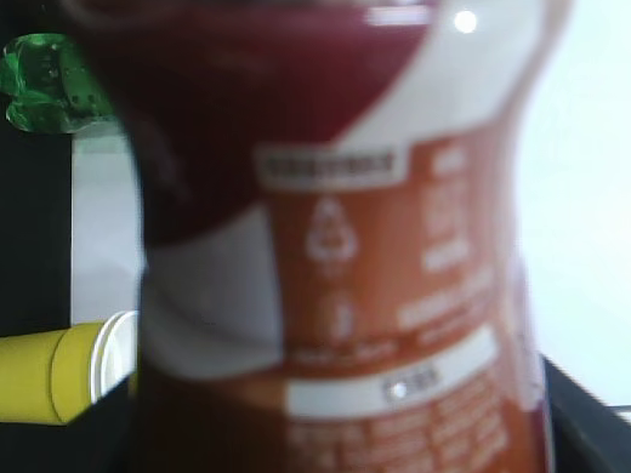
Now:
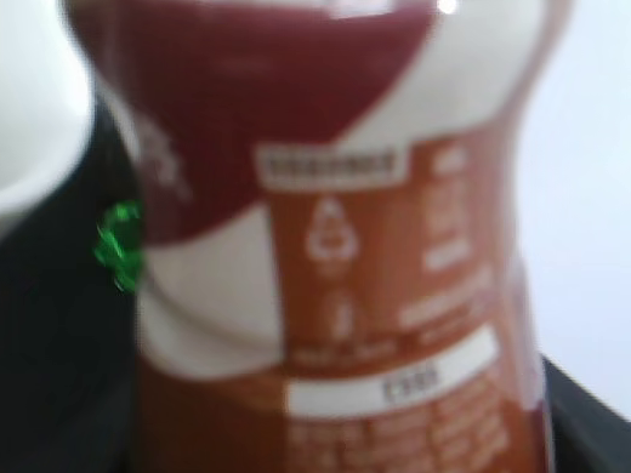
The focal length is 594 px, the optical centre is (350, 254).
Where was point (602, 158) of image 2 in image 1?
[530, 170]
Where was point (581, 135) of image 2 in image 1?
[520, 142]
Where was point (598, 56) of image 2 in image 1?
[560, 74]
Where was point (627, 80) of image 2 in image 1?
[576, 107]
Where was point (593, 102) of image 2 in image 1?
[540, 116]
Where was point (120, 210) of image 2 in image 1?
[37, 35]
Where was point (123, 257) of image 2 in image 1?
[23, 89]
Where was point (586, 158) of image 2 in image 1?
[516, 165]
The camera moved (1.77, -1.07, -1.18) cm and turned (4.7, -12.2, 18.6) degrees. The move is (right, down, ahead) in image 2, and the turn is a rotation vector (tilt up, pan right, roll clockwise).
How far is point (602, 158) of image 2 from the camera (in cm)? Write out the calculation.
In image 1: (530, 170)
Lens distortion: small
Corrected for the turn = (530, 170) rotated by (-4.7, 12.2, -18.6) degrees = (642, 135)
Disparity in x = 642 - 602 = 40 px
Pixels from centre = 642 - 350 = 292 px
Depth = (focal length * move right - pixels from centre * move ahead) / disparity = (594 * 1.77 - 292 * (-1.18)) / 40 = (1051.38 - (-344.56)) / 40 = 1395.94 / 40 = 34.9 cm
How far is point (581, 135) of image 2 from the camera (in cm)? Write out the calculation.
In image 1: (520, 142)
Lens distortion: small
Corrected for the turn = (520, 142) rotated by (-4.7, 12.2, -18.6) degrees = (620, 112)
Disparity in x = 620 - 581 = 39 px
Pixels from centre = 620 - 350 = 270 px
Depth = (focal length * move right - pixels from centre * move ahead) / disparity = (594 * 1.77 - 270 * (-1.18)) / 39 = (1051.38 - (-318.6)) / 39 = 1369.98 / 39 = 35.1 cm
